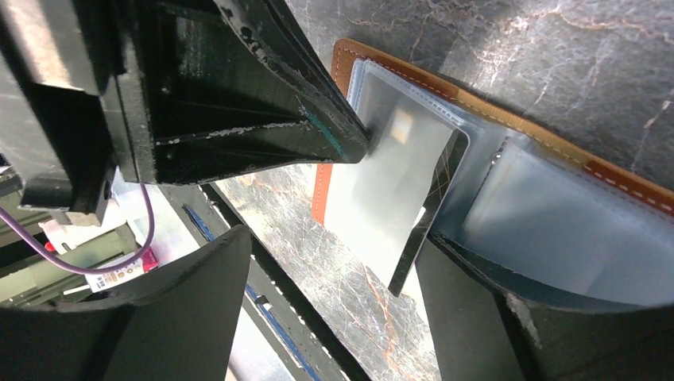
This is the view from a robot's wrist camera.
What's the 3D distance the point at (280, 233) to the point at (558, 232)? Tell me briefly. -> ~19.7cm
how far away is the point at (558, 232) from the camera in this shot
Tell me briefly. -> That's 10.1cm.
Of the point at (182, 191) and the point at (303, 45), which has the smaller depth? Tell me briefly. -> The point at (303, 45) is nearer the lens.
Need depth of the point at (280, 233) from the camera. Tell me briefly. -> 26.4cm, roughly.
Report the point-to-point distance between the point at (182, 191) and the point at (29, 87). Tell me briefly. -> That's roughly 36.1cm.
Check which of the point at (35, 88) and the point at (552, 56) is farther from the camera. Tell me briefly. -> Looks like the point at (552, 56).
how far is the point at (35, 88) from the point at (552, 56) in real life
Tell me briefly. -> Roughly 12.1cm.
How far into the scene is the point at (29, 87), counting from the camera? Tell me briefly. -> The camera is 6.2cm from the point at (29, 87).
